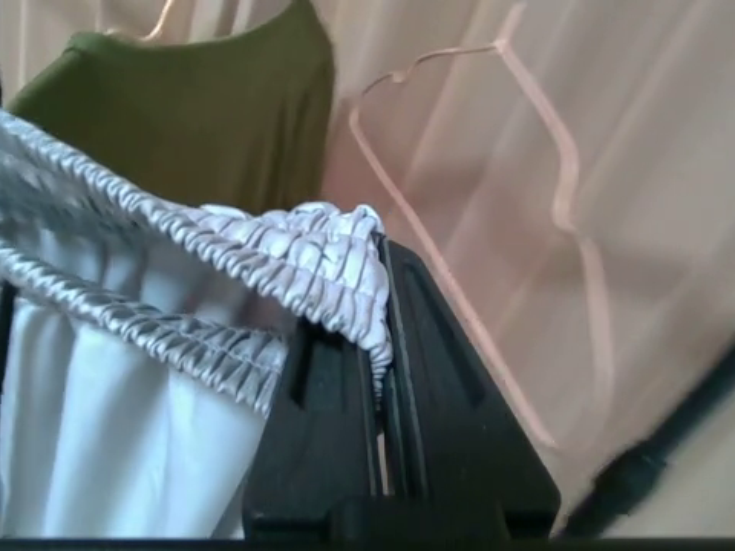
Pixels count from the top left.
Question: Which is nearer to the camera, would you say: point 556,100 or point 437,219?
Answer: Point 556,100 is the nearer one.

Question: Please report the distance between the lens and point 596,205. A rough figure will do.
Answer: Depth: 51 centimeters.

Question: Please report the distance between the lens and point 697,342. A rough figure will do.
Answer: I'd say 55 centimeters.

